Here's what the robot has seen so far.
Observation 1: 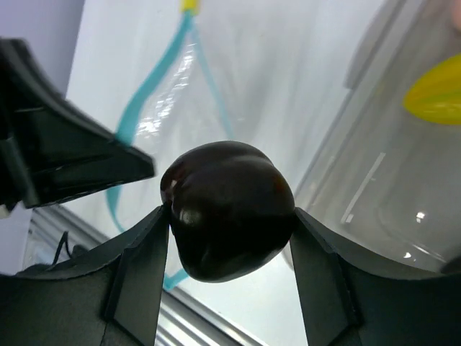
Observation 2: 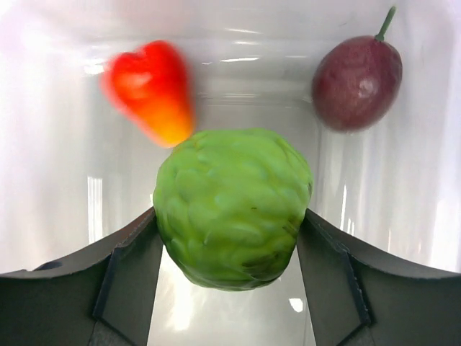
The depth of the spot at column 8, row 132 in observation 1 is 0.16 m.
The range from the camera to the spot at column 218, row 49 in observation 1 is 0.42 m.
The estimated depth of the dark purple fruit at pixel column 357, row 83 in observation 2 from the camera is 0.18 m.
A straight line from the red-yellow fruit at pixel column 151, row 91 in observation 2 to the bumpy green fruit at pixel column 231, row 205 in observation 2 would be 0.13 m long.
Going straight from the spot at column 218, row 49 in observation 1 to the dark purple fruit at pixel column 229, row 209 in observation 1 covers 0.36 m.
